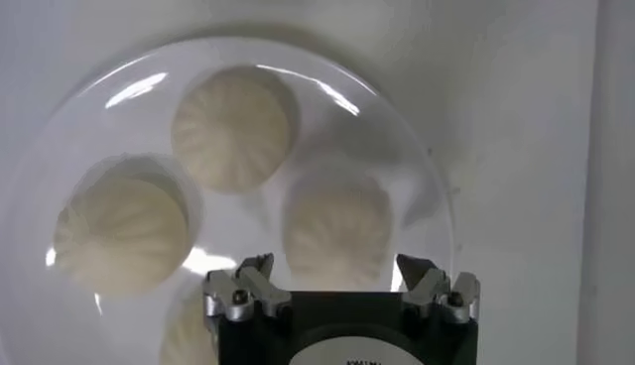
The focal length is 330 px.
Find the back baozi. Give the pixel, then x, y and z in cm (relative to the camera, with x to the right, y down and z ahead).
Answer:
(337, 231), at (1.3, 3.5, 25.4)

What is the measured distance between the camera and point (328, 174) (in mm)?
255

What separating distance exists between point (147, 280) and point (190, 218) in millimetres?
52

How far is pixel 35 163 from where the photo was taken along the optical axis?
0.702 feet

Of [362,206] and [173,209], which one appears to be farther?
[362,206]

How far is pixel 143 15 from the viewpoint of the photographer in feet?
0.798

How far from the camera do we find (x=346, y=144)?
253 mm

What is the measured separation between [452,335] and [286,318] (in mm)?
73

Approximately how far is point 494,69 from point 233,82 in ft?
0.693

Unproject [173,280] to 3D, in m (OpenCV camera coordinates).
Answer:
(-0.111, 0.070, 0.245)

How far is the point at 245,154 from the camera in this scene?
211 millimetres

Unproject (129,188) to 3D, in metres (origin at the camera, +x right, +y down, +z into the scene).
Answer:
(-0.127, 0.002, 0.217)

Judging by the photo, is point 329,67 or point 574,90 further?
point 574,90

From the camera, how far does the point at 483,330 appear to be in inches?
10.77

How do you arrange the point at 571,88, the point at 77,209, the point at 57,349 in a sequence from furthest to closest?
the point at 571,88, the point at 57,349, the point at 77,209

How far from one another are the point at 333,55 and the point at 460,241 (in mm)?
183

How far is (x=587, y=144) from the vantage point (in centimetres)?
28.1

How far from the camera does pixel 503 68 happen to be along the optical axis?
27.2cm
